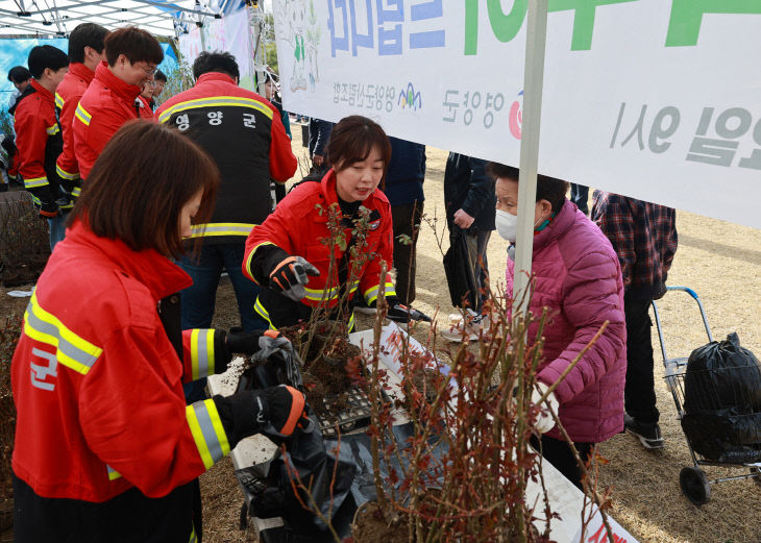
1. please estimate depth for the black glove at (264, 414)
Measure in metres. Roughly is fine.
That's 2.05 m.
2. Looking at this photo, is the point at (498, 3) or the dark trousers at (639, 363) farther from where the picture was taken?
The dark trousers at (639, 363), it's more distant.
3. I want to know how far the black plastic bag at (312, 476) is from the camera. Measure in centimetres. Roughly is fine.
The black plastic bag at (312, 476) sits about 216 cm away.
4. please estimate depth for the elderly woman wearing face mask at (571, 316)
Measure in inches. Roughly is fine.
Looks like 98 in.
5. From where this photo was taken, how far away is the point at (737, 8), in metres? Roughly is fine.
About 1.65 m.
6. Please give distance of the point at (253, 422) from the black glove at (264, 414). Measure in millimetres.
~41 mm
